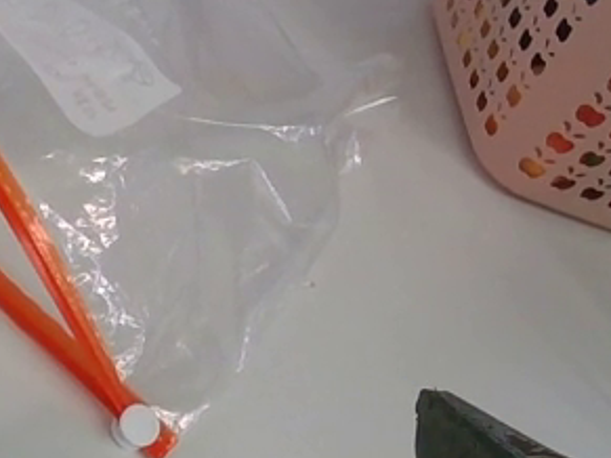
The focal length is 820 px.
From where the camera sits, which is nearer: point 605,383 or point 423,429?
point 423,429

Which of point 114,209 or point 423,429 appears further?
point 114,209

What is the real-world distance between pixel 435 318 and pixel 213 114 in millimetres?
158

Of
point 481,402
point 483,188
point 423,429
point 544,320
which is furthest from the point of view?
point 483,188

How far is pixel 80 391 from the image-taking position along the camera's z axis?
295 millimetres

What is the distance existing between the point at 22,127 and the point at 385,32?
0.329m

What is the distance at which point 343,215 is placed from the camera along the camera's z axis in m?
0.443

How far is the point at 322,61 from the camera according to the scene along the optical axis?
53.5cm

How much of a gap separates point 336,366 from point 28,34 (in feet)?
0.628

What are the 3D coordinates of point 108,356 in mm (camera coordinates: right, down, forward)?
(-74, 47, 295)

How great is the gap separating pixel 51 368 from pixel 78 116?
0.094 metres

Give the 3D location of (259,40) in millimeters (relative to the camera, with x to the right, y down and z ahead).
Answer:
(-30, -114, 515)

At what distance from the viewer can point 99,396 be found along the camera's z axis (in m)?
0.293

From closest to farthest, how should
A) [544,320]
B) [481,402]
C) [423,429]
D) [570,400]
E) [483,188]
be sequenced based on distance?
[423,429], [481,402], [570,400], [544,320], [483,188]

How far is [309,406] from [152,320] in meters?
0.077

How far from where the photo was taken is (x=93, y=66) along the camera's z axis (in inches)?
12.46

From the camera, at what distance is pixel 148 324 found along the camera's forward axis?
32.5 centimetres

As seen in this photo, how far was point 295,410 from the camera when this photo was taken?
34.1 centimetres

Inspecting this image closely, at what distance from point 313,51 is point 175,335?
0.265 metres

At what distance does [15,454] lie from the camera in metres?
0.266

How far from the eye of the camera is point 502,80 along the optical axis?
0.526 metres

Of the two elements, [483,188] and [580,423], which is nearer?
[580,423]

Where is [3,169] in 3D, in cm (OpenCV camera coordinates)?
(-10.5, -2.1, 27.6)
